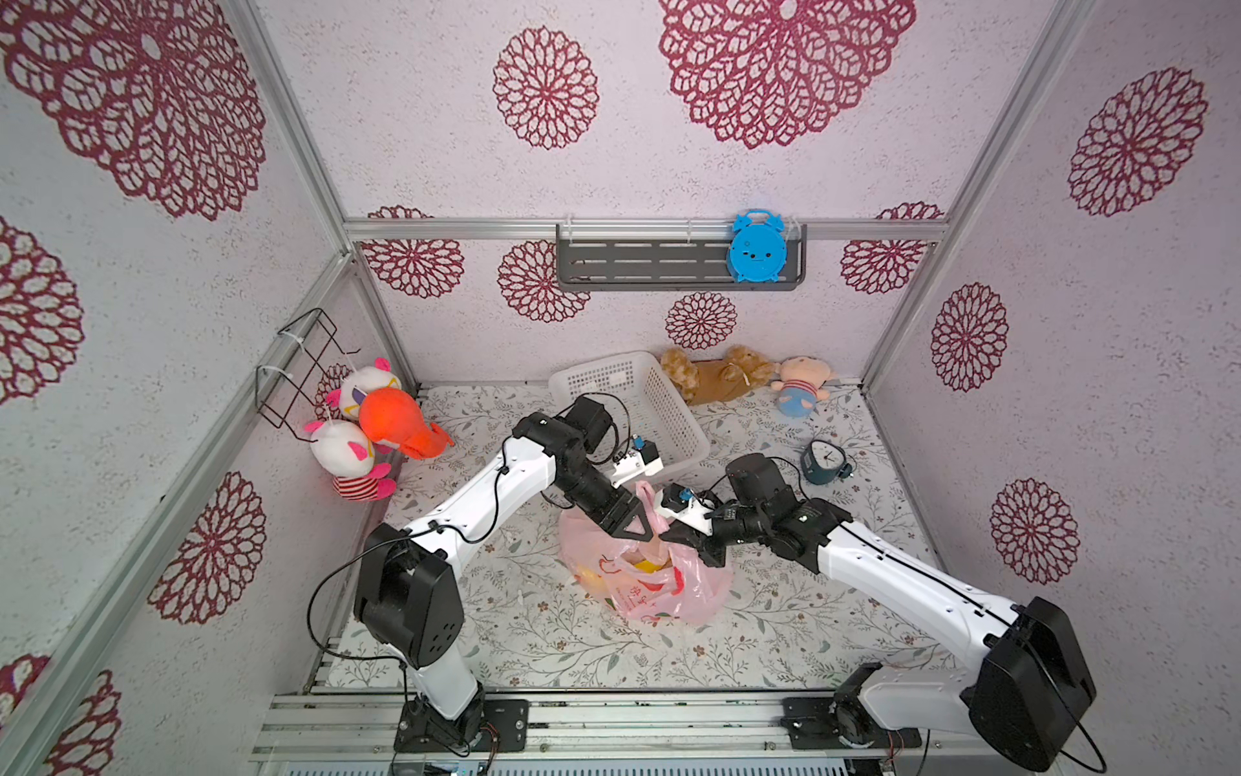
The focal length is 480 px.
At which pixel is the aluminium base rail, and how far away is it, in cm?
(551, 727), 76.8 cm
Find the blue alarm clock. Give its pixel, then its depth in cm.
(757, 242), 91.7 cm
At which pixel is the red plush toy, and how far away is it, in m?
(397, 418), 0.894 m
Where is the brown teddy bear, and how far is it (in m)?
(733, 377), 1.091 m
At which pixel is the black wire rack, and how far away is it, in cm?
(286, 381), 76.4 cm
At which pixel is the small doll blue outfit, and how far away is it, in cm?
(801, 385), 114.2 cm
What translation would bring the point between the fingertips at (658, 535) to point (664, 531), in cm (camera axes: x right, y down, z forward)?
0.7, -1.1, -2.1
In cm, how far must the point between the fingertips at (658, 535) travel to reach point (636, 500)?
10.8
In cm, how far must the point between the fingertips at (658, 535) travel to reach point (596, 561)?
11.1
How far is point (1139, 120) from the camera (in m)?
0.626
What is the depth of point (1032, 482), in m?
0.795
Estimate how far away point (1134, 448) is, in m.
0.635
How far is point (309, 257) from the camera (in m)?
0.872
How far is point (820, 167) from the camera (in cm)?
87.8
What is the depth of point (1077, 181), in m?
0.709
